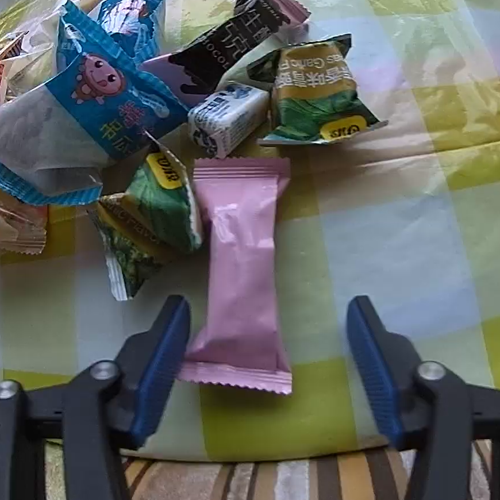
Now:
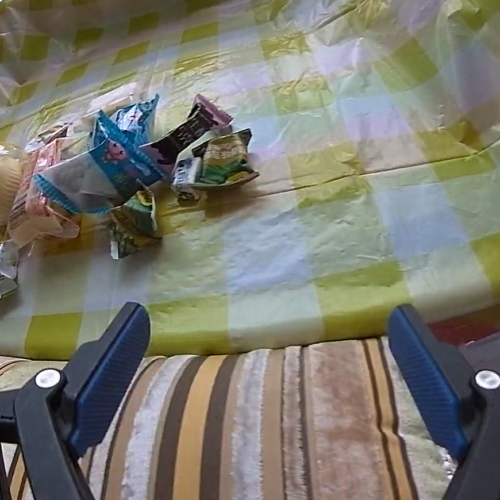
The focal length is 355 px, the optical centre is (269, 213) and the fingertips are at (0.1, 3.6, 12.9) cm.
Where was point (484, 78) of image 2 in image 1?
out of view
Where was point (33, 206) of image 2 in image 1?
out of view
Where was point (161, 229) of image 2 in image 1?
[204, 231]
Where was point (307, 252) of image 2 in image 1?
[470, 273]
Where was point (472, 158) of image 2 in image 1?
out of view
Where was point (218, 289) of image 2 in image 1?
[327, 348]
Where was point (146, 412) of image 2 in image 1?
out of view
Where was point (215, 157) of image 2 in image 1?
[299, 85]
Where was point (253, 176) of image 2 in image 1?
[375, 127]
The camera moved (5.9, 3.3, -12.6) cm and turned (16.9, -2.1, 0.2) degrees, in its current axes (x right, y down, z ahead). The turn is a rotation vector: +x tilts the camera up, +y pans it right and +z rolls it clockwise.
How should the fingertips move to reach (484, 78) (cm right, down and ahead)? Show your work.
In image 1: out of view, so can't triangulate
Estimated depth ≈ 25.0 cm
Right of the camera ≈ 18.7 cm
Down from the camera ≈ -11.7 cm
Offset = (right, down, depth) − fingertips = (18.7, -11.7, 25.0) − (0.1, 3.6, 12.9) = (18.6, -15.3, 12.1) cm
Between the fingers? no
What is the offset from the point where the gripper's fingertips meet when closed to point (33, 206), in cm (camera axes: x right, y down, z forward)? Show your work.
In image 1: out of view, so can't triangulate
Estimated depth ≈ 23.7 cm
Right of the camera ≈ -18.8 cm
Down from the camera ≈ -0.5 cm
Offset = (right, down, depth) − fingertips = (-18.8, -0.5, 23.7) − (0.1, 3.6, 12.9) = (-18.9, -4.1, 10.8) cm
Between the fingers? no
